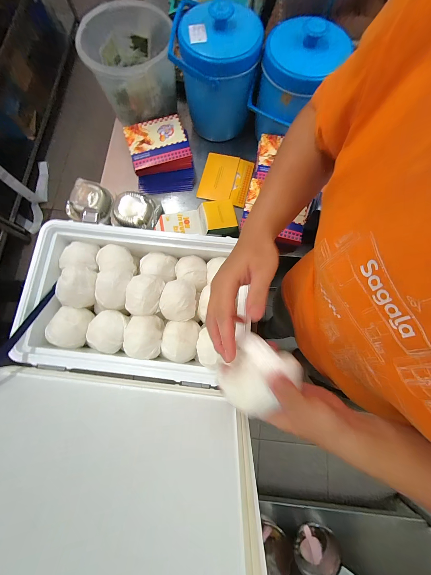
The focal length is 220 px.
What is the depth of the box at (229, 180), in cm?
74.0
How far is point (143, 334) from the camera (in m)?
0.450
